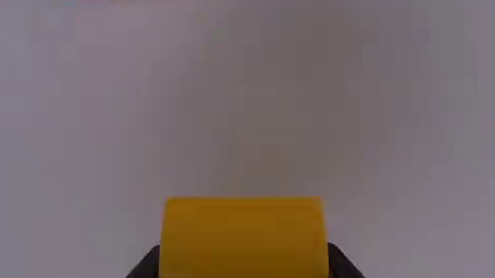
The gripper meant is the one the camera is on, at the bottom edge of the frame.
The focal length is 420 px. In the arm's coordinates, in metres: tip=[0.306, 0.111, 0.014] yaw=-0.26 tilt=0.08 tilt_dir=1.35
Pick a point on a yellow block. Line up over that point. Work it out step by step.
Yellow block: at (244, 263)
Where the gripper would land: (248, 267)
Gap right in the image ≈ -0.001 m
Gap up in the image ≈ 0.013 m
Image right, in the arm's axes = (cos(yaw), sin(yaw)) = (cos(-0.26), sin(-0.26)) = (0.966, -0.257)
Image up, in the arm's axes = (-sin(yaw), cos(yaw)) = (0.257, 0.966)
Move = gap right * image right + gap up * image up = -0.001 * (0.966, -0.257) + 0.013 * (0.257, 0.966) = (0.002, 0.013) m
Target = tip + move = (0.306, 0.111) + (0.002, 0.013) = (0.308, 0.124) m
Distance to move = sqrt(0.002^2 + 0.013^2) = 0.013 m
Lined up before moving (within 0.02 m)? 0.013 < 0.02, so yes
